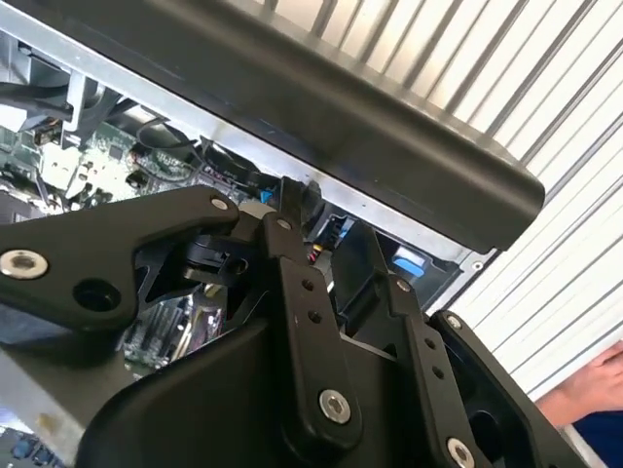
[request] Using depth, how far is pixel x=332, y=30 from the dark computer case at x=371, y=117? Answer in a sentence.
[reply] A string stretched from pixel x=332, y=30 to the dark computer case at x=371, y=117 would measure 0.161 m.
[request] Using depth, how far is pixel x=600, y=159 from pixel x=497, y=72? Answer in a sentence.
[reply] A string stretched from pixel x=600, y=159 to pixel x=497, y=72 would measure 0.114 m.
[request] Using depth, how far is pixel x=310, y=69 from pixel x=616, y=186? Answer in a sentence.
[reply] A string stretched from pixel x=310, y=69 to pixel x=616, y=186 would measure 0.306 m.
